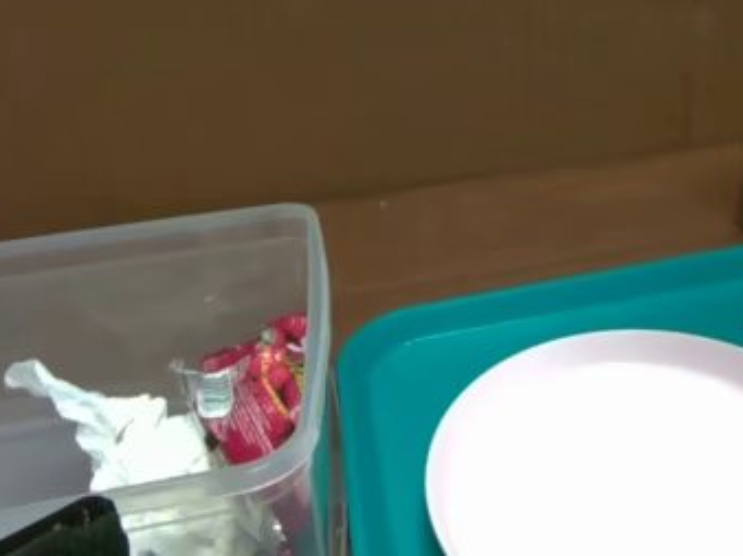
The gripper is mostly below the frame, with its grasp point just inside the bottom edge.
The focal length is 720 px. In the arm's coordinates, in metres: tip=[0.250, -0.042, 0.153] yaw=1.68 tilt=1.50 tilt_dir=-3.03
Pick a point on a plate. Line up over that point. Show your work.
Plate: pixel (647, 458)
Going straight down, the gripper lands: below the picture
Gap right in the picture ≈ 0.070 m
Gap up in the picture ≈ 0.167 m
Picture right, in the arm's axes = (cos(yaw), sin(yaw)) = (cos(1.68), sin(1.68)) = (-0.109, 0.994)
Picture up, in the arm's axes = (-sin(yaw), cos(yaw)) = (-0.994, -0.109)
Move = gap right × picture right + gap up × picture up = 0.070 × (-0.109, 0.994) + 0.167 × (-0.994, -0.109) = (-0.174, 0.051) m
New position = tip + move = (0.250, -0.042) + (-0.174, 0.051) = (0.076, 0.009) m
Length of the move = √((-0.174)² + 0.051²) = 0.181 m
Already lined up (within 0.02 m)? 0.181 ≥ 0.02, so no
